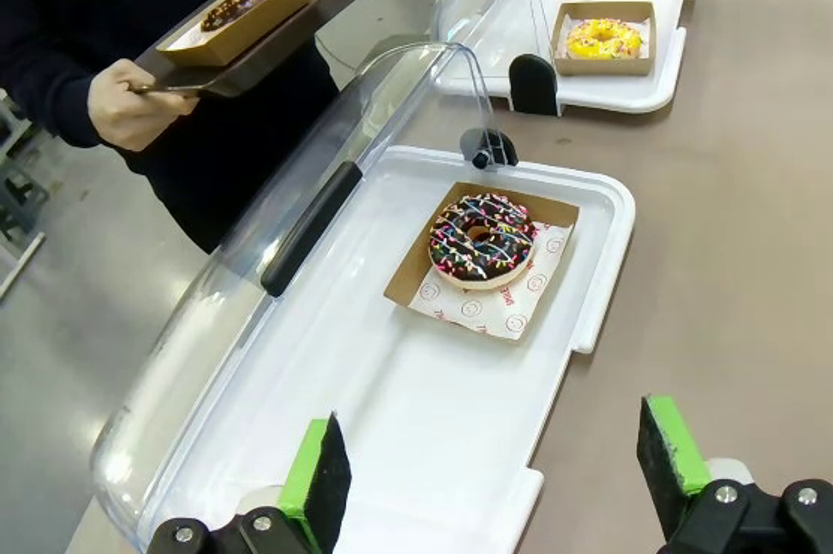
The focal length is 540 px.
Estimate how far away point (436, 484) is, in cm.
38.3
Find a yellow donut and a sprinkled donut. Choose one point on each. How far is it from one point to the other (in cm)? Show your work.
Yellow donut: at (597, 39), depth ~ 64.0 cm
Sprinkled donut: at (481, 237), depth ~ 46.8 cm
Difference across the image ~ 29.6 cm
Depth difference = 64.0 - 46.8 = 17.2 cm
Distance = sqrt(difference across the image**2 + depth difference**2) = sqrt(29.6**2 + 17.2**2) = 34.2 cm
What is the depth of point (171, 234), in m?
2.009
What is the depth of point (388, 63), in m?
0.417
